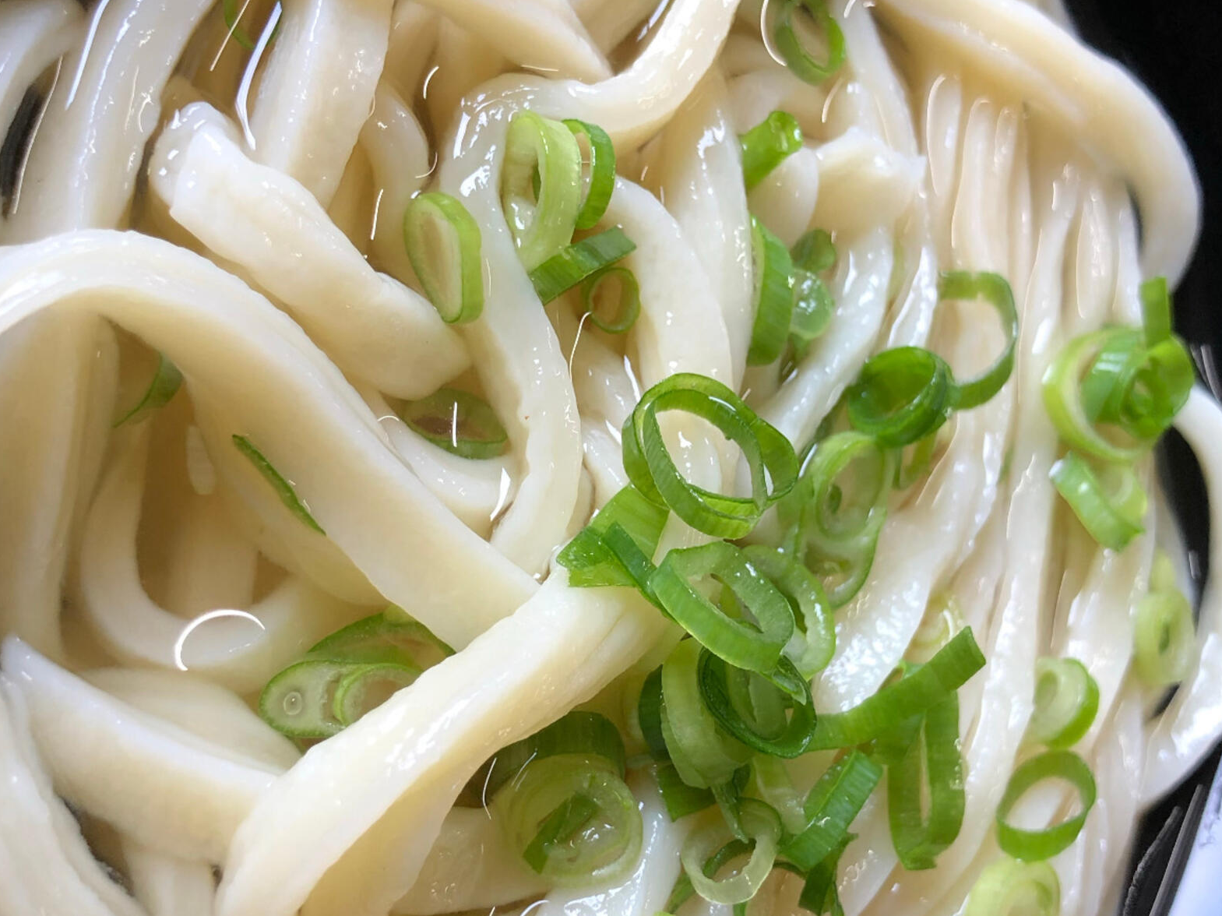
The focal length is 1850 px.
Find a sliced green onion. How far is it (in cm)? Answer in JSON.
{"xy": [927, 787], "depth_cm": 16.5}
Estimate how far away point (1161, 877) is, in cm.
19.1
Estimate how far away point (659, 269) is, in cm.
16.1
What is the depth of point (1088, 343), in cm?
18.6
